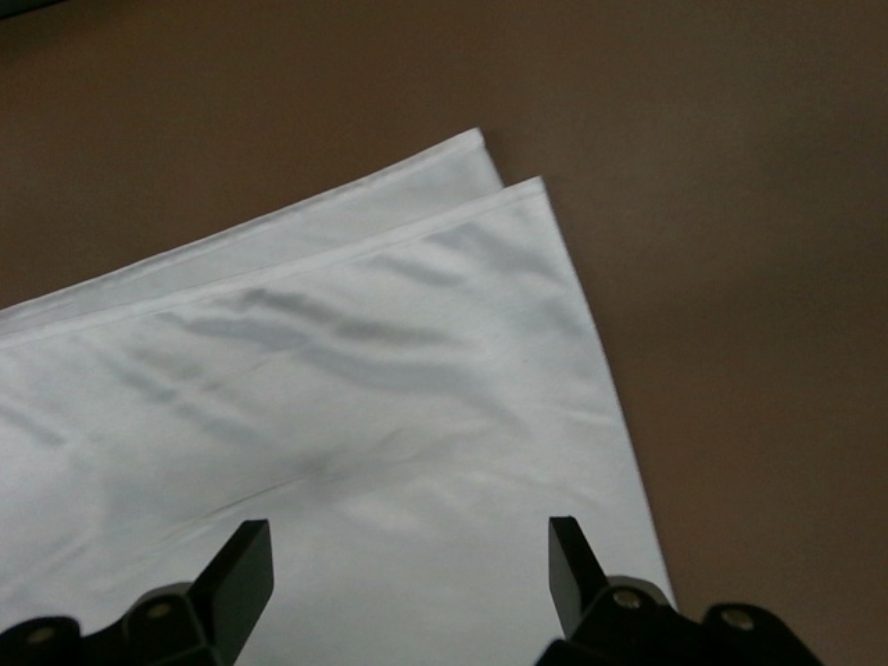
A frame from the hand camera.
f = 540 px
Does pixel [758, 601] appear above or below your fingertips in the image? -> below
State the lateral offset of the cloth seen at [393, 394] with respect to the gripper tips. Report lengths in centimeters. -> 2.2 centimeters to the left
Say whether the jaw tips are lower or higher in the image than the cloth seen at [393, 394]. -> lower
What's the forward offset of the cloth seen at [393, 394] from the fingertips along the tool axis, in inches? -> about 7.3 inches
